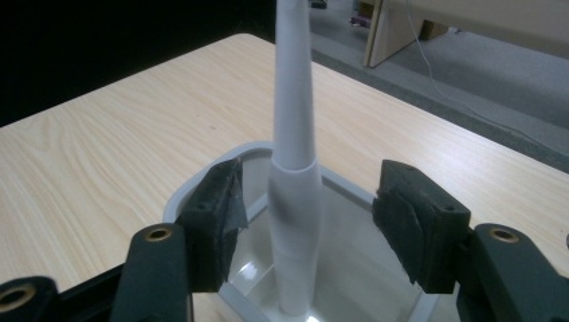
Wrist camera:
[INFO] the white handle near (293, 167) observed depth: 0.10 meters
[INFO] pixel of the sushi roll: not visible
